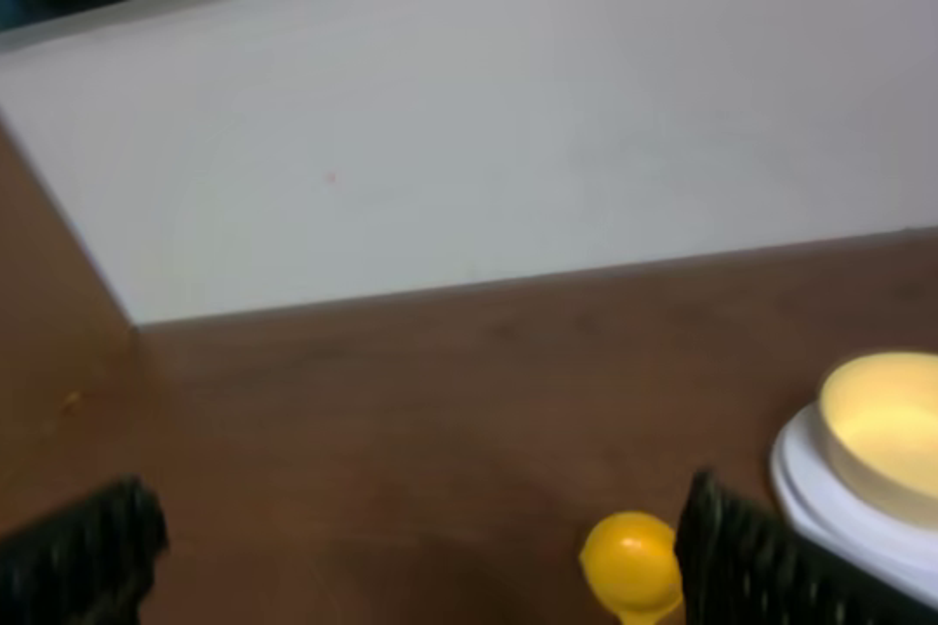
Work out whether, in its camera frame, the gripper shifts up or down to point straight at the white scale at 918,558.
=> down
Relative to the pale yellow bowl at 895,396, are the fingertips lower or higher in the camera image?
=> lower
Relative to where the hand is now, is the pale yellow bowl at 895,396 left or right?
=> right
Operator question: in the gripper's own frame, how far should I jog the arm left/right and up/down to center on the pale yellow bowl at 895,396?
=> right: 322 mm, down: 147 mm
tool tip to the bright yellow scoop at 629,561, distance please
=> 328 mm
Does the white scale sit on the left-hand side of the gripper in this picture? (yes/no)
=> no
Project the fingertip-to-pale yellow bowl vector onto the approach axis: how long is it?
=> 247 mm
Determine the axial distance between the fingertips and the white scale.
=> 158 mm
